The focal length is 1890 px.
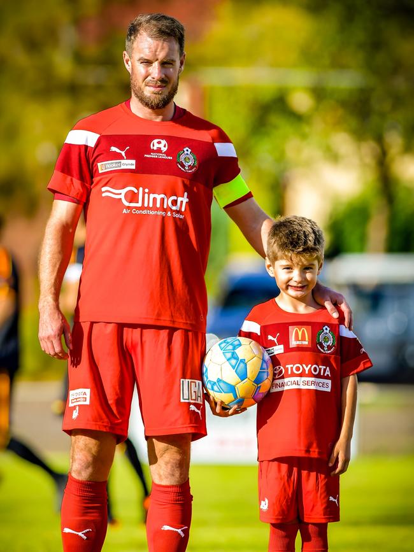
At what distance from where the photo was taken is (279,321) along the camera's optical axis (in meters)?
8.63

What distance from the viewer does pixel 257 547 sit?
1237 centimetres

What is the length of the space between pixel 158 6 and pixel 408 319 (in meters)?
14.7

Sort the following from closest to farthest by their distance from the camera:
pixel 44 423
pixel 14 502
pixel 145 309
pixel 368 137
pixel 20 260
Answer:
pixel 145 309, pixel 14 502, pixel 44 423, pixel 368 137, pixel 20 260

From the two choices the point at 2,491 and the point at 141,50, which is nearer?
the point at 141,50

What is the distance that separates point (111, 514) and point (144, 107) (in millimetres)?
6329

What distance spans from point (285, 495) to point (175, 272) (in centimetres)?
114

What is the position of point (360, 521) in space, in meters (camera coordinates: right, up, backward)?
(1.20, -1.92, -14.75)

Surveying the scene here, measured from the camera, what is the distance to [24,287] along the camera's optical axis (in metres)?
54.7

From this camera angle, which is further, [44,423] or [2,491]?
[44,423]

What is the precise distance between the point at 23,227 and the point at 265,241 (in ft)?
168

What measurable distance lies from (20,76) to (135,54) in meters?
38.8

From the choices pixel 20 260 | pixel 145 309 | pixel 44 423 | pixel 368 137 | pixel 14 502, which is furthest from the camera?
pixel 20 260

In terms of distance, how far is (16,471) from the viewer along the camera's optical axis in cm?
2147

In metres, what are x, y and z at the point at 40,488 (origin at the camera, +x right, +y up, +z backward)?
(-1.66, -2.12, -18.80)

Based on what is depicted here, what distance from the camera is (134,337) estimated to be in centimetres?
804

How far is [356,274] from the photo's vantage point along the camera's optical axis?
46.2 metres

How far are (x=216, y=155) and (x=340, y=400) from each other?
4.06ft

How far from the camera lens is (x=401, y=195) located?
49.9 meters

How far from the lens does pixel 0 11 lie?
160 ft

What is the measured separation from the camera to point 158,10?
54.2 metres

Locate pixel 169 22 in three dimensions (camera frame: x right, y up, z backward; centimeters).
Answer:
(-16, 111, -828)
